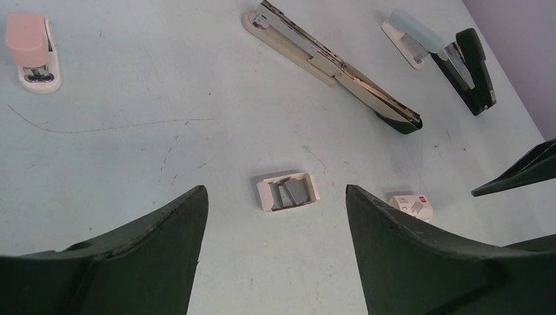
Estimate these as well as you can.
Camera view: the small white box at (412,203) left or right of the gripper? Right
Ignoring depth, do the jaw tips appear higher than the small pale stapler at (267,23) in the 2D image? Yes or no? No
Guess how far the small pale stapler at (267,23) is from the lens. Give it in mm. About 366 mm
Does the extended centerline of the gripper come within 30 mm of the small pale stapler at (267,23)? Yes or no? No
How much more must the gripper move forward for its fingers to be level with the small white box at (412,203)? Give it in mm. About 94 mm
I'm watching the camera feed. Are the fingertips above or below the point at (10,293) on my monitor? Above
